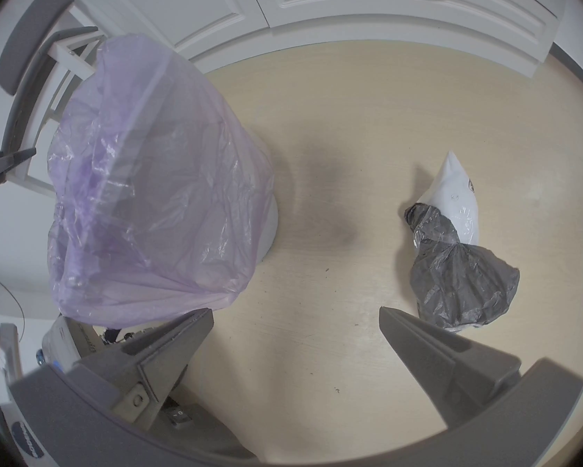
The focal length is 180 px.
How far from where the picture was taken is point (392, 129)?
0.25 m

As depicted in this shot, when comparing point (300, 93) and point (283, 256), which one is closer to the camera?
point (283, 256)

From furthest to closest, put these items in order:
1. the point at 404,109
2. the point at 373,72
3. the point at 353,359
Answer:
the point at 373,72 > the point at 404,109 > the point at 353,359

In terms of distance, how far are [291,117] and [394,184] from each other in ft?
0.77

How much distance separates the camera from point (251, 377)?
258 millimetres

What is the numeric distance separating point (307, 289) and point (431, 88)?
1.477 ft

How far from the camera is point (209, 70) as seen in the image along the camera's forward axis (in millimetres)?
470

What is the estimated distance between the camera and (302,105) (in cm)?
31.7

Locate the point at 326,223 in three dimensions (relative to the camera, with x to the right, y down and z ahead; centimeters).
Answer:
(5.2, -1.5, 26.5)

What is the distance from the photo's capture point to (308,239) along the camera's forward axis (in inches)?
10.62

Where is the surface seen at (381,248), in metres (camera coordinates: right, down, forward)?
(0.125, 0.021, 0.234)

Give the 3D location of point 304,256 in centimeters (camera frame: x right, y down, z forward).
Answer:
(2.0, 3.4, 26.7)

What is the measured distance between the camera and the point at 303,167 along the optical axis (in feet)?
0.96

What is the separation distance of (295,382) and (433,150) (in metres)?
0.43

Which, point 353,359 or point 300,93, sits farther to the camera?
point 300,93

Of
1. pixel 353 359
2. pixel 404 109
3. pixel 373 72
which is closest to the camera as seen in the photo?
pixel 353 359

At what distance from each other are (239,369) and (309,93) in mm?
552

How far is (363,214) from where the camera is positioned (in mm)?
249

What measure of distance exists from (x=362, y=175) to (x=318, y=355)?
0.913 ft

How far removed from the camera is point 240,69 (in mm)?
418

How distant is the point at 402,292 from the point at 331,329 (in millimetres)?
110

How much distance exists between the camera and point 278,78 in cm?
35.7

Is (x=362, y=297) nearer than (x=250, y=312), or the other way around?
(x=362, y=297)
